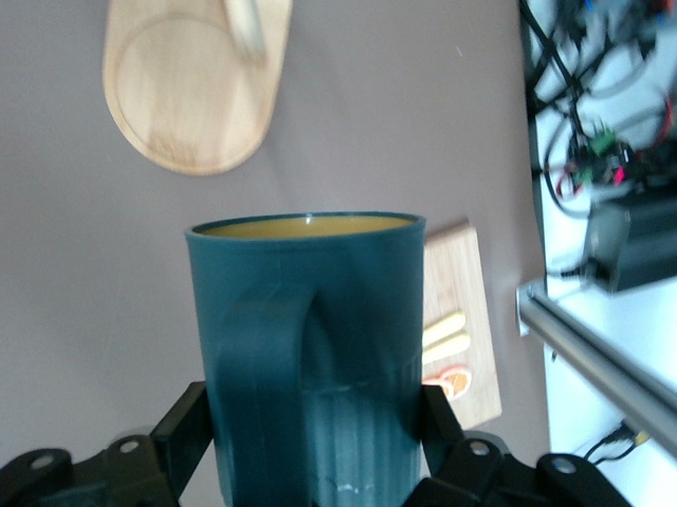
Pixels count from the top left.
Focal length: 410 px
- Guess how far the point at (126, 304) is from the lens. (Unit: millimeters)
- Roughly 425 mm.
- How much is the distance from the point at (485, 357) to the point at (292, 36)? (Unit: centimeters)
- Roughly 46 cm.
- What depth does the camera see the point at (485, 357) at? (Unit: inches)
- Roughly 22 in.
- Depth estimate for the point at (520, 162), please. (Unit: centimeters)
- Roughly 46 cm.
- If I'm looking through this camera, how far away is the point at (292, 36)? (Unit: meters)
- Roughly 0.36 m.
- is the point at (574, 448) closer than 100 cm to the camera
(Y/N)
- Y.
